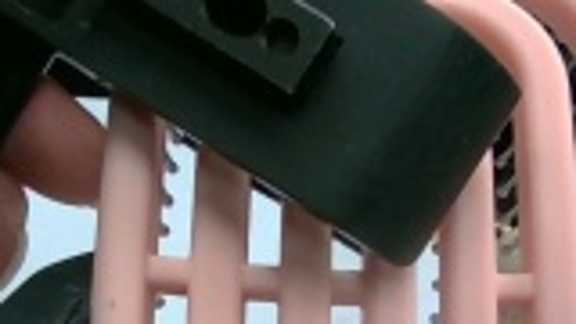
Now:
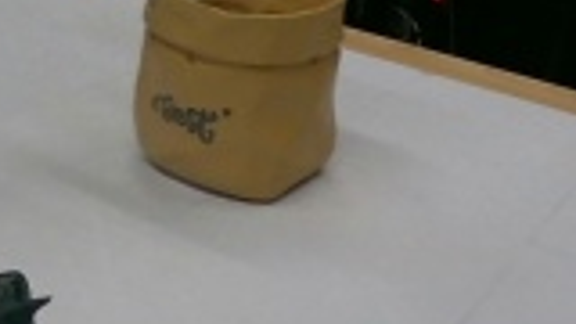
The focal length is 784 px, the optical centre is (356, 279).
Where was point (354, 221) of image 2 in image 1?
out of view
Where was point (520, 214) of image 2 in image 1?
out of view
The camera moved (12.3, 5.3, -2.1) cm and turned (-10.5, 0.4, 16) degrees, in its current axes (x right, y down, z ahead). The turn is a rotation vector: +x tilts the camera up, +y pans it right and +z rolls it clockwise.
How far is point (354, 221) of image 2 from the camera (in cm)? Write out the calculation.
In image 1: out of view, so can't triangulate
Depth ≈ 31.3 cm
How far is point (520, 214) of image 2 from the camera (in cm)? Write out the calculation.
In image 1: out of view, so can't triangulate
Depth ≈ 33.0 cm
